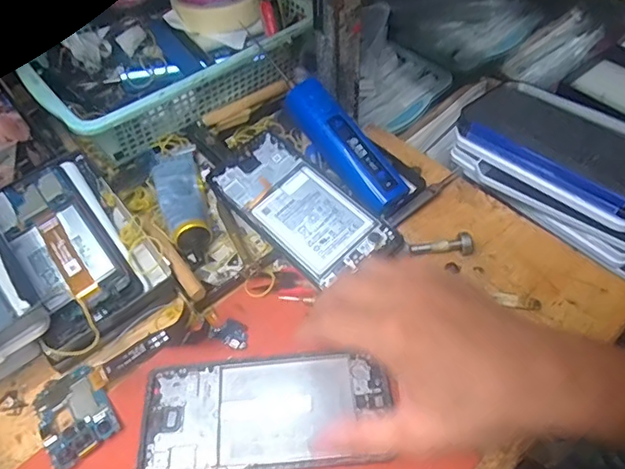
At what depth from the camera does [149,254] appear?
41.0 cm

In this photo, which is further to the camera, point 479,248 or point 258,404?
point 479,248

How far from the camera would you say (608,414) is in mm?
258

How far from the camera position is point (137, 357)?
0.369m

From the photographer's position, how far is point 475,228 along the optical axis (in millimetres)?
428

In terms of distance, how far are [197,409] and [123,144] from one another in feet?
0.802

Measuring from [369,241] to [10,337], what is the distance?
25.3 centimetres

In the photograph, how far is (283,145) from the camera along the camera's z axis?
0.445 metres

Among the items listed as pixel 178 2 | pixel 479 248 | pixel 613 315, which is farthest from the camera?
pixel 178 2

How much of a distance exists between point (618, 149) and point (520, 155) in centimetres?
7.6

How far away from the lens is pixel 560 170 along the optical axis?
41.2 centimetres

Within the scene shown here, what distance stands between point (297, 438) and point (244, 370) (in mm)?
59

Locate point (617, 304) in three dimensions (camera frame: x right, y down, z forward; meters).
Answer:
(0.222, 0.051, 0.379)

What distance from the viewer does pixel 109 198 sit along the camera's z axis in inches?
16.89

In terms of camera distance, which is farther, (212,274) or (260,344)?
(212,274)

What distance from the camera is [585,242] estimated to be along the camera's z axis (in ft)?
1.412

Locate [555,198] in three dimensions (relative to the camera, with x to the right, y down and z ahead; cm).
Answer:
(20.3, -3.0, 43.5)

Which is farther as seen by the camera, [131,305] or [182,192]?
[182,192]

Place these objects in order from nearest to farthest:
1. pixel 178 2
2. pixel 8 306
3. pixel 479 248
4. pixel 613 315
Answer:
pixel 8 306
pixel 613 315
pixel 479 248
pixel 178 2

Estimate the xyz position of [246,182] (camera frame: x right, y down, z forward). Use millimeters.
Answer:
(-55, -43, 433)

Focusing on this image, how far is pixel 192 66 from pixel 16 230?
0.211m

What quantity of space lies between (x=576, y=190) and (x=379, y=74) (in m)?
0.334

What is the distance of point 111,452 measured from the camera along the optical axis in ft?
1.084
